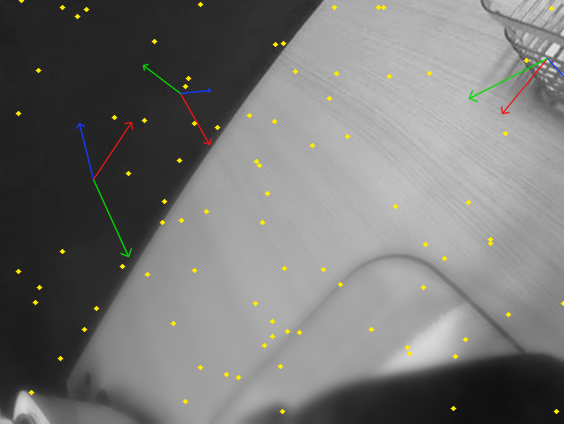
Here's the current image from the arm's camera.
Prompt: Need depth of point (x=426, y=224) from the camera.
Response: 0.337 m

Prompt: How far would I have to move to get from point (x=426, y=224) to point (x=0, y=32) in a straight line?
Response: 0.409 m

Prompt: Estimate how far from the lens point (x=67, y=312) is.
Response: 0.604 m

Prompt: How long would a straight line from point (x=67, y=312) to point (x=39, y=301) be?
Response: 0.058 m

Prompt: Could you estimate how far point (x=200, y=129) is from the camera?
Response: 0.563 m

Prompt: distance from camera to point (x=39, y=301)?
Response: 0.556 m

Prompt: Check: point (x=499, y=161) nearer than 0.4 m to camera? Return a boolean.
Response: True

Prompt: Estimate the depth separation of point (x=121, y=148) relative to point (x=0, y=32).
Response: 0.177 m

